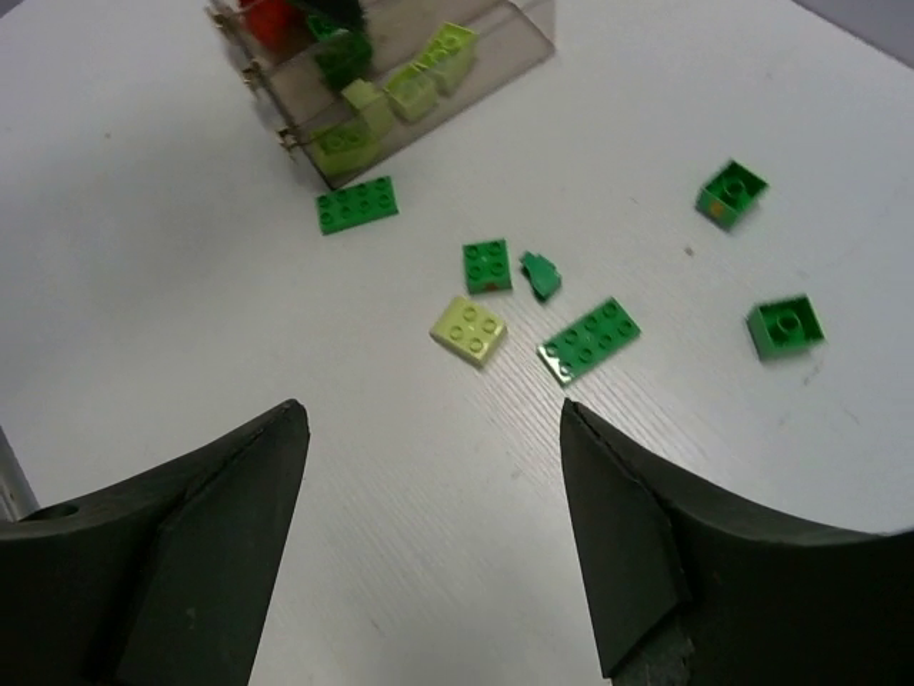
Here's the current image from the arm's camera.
If a cloth is pulled across the picture starting from the left edge, which gets covered first: the green square brick at (487,267) or the small dark green brick at (786,327)?
the green square brick
After mirroring the image left-to-right, would the green square brick at (487,267) sit to the right or left of the small dark green brick at (786,327)?
right
